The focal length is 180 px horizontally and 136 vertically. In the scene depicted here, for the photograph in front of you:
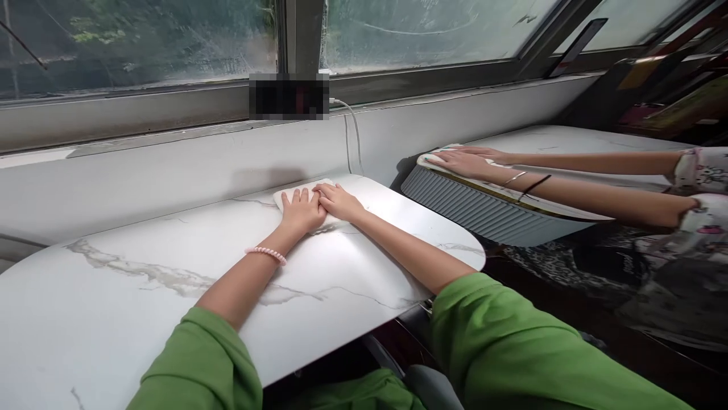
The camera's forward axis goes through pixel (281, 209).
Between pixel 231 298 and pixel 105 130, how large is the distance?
1.535ft

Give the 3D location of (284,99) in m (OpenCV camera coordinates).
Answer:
(0.008, -0.368, 0.460)

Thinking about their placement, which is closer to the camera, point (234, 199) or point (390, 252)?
point (390, 252)

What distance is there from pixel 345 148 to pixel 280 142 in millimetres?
193

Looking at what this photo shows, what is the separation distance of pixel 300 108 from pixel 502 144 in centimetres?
75.4

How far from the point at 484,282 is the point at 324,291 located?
0.597 ft

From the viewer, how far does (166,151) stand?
0.338 metres

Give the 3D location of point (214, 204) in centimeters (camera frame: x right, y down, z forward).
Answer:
(-16.5, -1.7, 44.9)

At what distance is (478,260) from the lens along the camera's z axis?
0.302 m

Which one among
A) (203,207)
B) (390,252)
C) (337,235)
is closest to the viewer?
(390,252)

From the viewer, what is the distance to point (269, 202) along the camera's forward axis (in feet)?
1.406

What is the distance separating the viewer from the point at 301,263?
0.998 ft

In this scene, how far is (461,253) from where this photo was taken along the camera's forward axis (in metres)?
0.310

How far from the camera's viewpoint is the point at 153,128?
14.98 inches

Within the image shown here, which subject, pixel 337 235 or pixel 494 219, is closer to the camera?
pixel 337 235

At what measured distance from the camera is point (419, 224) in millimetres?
362

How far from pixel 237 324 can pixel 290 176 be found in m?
0.411

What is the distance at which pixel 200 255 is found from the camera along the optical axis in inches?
12.70

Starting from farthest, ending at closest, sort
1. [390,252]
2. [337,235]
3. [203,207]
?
[203,207], [337,235], [390,252]

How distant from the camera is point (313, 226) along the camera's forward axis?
33.8 cm

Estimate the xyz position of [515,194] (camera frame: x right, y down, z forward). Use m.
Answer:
(0.549, -0.046, 0.425)

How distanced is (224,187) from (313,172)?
0.811 feet
